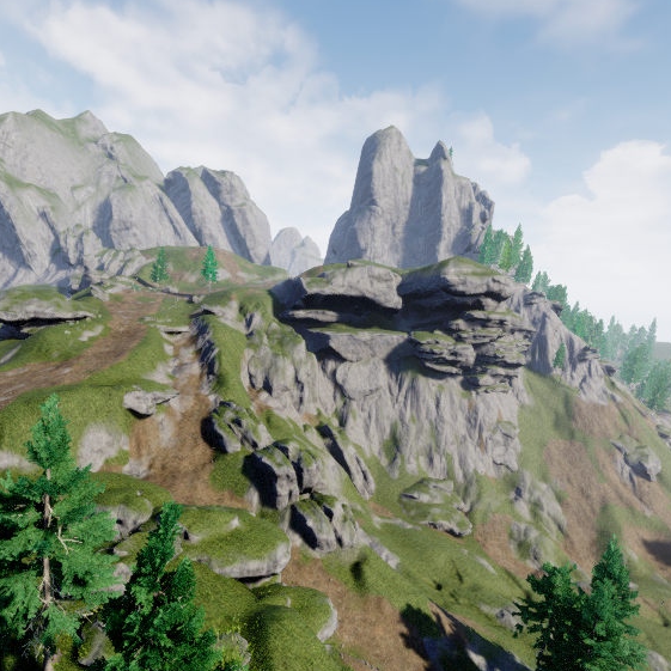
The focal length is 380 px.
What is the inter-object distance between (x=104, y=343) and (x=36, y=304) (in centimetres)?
1579

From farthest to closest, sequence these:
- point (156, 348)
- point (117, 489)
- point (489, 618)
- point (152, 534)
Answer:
point (156, 348) > point (489, 618) > point (117, 489) > point (152, 534)

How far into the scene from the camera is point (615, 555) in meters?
30.3

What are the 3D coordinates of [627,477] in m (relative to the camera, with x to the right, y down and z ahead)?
(56.64, 27.84, 75.31)

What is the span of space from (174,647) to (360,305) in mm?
70225

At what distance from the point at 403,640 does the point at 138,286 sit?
75170 mm

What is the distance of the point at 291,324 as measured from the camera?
7906 cm

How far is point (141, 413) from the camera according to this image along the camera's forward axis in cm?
4074

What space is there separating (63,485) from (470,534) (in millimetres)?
61553

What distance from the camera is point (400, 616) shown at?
106 ft

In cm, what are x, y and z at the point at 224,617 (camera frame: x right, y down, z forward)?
(-620, 1575, 2053)

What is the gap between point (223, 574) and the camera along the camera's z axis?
24127mm

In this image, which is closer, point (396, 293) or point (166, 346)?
point (166, 346)

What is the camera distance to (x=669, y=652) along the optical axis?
4514 centimetres

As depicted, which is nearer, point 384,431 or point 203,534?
point 203,534

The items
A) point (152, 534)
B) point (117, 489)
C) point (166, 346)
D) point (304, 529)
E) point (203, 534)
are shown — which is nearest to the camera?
point (152, 534)

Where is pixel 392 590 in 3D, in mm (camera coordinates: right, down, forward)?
(5187, 23153, 34023)

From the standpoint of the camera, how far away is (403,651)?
3022cm

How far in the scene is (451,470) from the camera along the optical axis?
6954cm

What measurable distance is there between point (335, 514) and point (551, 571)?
18.6 m

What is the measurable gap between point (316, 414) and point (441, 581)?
3132 cm

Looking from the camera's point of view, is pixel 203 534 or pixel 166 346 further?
pixel 166 346

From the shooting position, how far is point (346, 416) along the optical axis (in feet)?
232
